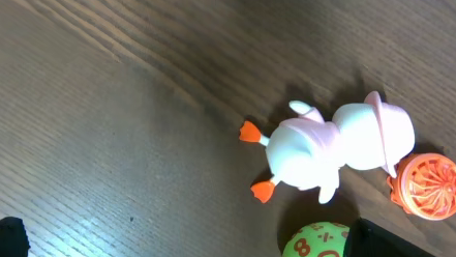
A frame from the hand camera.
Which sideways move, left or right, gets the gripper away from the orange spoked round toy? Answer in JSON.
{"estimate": "left"}
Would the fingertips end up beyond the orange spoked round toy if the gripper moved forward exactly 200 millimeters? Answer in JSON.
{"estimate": true}
